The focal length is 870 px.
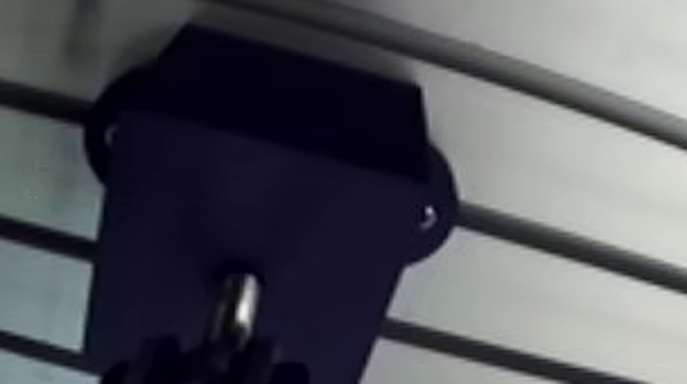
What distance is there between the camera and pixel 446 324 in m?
0.298

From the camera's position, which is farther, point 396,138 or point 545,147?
point 545,147

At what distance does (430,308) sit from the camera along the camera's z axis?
295 mm

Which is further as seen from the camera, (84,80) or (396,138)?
(84,80)

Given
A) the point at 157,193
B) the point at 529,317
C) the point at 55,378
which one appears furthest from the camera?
the point at 55,378

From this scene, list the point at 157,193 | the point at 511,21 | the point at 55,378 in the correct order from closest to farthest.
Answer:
the point at 157,193 → the point at 511,21 → the point at 55,378

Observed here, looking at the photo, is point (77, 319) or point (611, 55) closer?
point (611, 55)

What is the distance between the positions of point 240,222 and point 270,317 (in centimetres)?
2.8

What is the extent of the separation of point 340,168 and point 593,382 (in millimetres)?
168

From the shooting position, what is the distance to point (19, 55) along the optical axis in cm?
26.0

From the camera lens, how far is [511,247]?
0.284 m

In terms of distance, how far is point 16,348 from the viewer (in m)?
0.313

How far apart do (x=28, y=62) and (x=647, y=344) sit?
235 mm

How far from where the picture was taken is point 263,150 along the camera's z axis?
19.6 cm

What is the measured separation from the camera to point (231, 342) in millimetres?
193

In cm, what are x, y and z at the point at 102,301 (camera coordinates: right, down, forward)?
(-6.2, 2.7, 21.6)

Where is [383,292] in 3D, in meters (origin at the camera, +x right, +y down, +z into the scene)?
(0.010, 0.025, 0.212)

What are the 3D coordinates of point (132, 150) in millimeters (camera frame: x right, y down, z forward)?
(-49, -10, 196)

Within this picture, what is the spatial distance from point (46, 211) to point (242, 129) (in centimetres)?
11.9

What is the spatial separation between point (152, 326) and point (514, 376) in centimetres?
14.7

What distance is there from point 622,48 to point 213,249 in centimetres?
13.7

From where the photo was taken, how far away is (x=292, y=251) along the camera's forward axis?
208 millimetres

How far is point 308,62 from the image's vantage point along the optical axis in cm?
25.1
